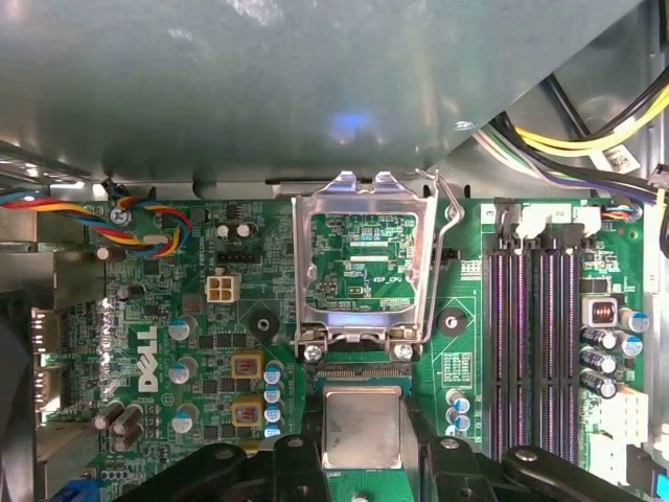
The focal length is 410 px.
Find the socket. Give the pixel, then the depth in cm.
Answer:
(361, 372), 16.2 cm

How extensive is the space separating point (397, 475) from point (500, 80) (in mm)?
151

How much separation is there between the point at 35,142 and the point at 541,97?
0.186 meters

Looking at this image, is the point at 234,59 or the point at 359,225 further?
the point at 359,225

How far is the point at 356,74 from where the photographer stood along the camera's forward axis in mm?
68

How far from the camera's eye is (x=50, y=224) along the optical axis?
14.2 centimetres

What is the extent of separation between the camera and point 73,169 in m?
0.143

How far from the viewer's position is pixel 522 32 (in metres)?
0.055

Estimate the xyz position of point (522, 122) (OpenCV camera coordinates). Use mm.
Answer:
(81, -58, 177)

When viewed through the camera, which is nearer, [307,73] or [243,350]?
[307,73]

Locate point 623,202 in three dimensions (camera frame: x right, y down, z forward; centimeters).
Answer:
(11.1, -2.1, 15.8)

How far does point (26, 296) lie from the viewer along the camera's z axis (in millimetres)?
110

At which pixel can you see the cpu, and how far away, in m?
(363, 427), 0.159 m

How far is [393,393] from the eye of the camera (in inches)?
6.24

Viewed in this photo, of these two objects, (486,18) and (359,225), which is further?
(359,225)

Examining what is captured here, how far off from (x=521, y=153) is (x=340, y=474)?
0.465ft

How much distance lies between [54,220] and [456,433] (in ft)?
0.563

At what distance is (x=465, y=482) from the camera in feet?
0.311

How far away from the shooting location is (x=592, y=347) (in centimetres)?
16.4
